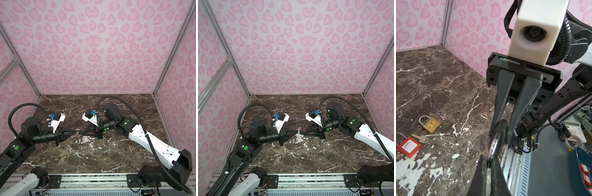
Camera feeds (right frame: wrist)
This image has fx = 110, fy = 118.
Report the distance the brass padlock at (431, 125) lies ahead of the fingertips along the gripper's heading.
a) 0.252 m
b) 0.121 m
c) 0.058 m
a
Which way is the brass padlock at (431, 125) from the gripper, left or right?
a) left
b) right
a
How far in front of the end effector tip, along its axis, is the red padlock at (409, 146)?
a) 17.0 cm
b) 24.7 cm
a
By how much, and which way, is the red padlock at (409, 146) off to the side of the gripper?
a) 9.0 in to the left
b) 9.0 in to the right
a
